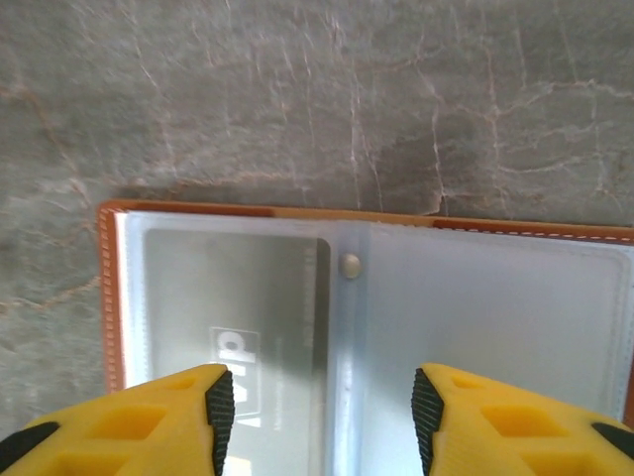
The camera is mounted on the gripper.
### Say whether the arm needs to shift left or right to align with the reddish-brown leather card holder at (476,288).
right

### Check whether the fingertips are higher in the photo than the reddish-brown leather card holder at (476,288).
no

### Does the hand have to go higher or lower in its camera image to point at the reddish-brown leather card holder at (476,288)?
up

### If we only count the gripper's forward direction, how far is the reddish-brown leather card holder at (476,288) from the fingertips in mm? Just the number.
16

